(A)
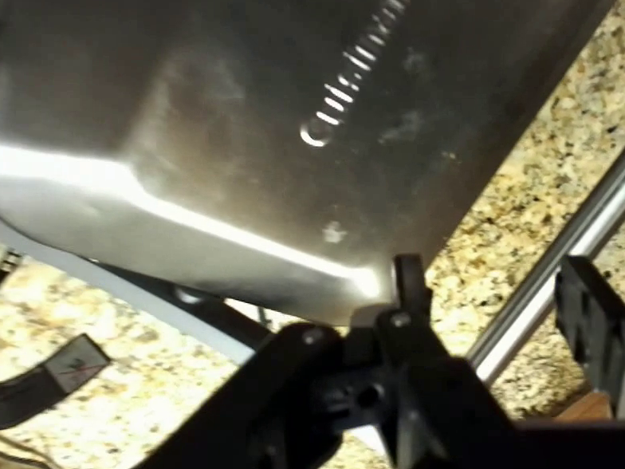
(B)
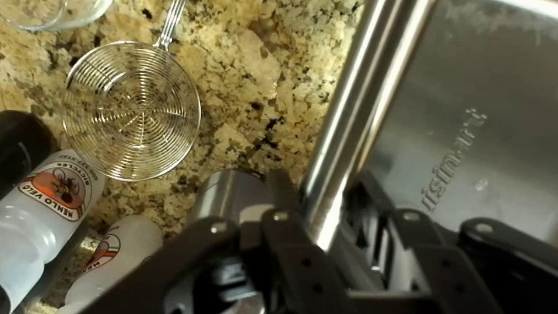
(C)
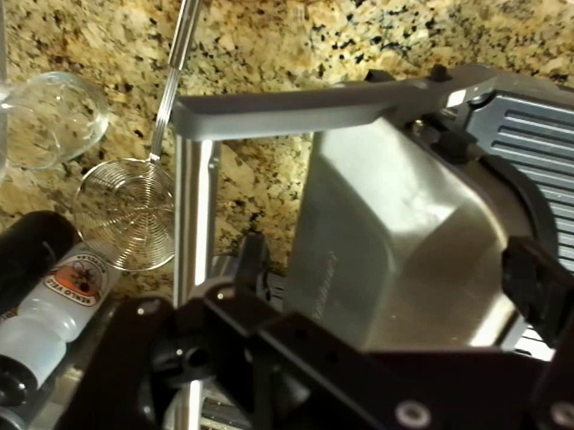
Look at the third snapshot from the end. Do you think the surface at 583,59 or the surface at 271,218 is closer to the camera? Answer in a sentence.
The surface at 271,218 sits closer.
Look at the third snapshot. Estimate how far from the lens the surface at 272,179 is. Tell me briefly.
Depth: 53.0 cm.
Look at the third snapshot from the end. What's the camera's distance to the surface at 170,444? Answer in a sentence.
That's 9.2 cm.
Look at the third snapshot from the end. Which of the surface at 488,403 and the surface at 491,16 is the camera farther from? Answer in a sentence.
My answer is the surface at 491,16.
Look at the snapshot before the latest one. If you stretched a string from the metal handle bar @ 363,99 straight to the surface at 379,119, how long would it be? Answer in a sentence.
It comes to 0.9 cm.
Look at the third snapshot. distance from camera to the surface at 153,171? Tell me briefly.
Maybe 54.6 cm.
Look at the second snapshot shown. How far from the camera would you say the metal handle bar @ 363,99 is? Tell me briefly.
Roughly 13.9 cm from the viewpoint.
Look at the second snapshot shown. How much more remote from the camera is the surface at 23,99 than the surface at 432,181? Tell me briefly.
Roughly 20.8 cm.
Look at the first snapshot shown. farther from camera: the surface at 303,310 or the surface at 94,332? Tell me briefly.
The surface at 94,332.
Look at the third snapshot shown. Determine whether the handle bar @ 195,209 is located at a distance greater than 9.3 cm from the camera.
Yes.
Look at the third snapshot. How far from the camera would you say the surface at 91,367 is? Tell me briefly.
Looks like 9.0 cm.
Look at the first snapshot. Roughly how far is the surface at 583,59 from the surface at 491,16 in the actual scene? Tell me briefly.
About 22.1 cm apart.
